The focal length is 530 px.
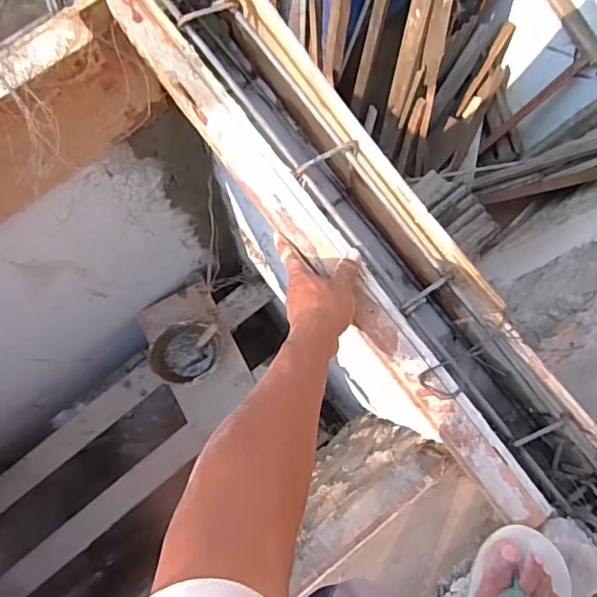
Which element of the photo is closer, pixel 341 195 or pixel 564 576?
pixel 564 576

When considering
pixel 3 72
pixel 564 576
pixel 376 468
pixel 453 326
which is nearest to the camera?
pixel 564 576

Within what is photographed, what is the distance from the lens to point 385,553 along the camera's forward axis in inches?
31.09

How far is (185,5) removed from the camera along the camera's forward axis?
77.2cm

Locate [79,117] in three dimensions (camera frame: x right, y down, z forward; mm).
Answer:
(-317, -258, 808)

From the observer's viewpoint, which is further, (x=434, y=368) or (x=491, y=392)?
(x=491, y=392)

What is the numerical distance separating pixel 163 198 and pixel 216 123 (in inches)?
30.47

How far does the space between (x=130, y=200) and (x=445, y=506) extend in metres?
0.926

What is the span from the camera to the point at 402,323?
609 mm

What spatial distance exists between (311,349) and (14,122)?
0.451m

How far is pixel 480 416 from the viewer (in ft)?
1.964

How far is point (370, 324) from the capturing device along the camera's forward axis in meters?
0.607

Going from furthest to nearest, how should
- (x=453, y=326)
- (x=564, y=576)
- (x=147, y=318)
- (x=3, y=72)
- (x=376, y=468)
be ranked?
(x=147, y=318) > (x=376, y=468) > (x=453, y=326) > (x=3, y=72) > (x=564, y=576)

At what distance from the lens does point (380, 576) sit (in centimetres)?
73.8

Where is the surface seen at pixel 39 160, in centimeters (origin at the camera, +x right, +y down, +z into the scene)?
(-30.6, -16.0, 65.6)

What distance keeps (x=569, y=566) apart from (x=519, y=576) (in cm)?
7.3

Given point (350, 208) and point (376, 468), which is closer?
point (350, 208)

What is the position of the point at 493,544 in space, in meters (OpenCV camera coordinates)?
(0.219, 0.277, 0.572)

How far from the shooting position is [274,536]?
0.313m

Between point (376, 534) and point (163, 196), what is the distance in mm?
931

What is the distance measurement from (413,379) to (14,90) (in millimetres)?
553

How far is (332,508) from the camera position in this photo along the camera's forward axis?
119.2cm

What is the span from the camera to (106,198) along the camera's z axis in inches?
45.17
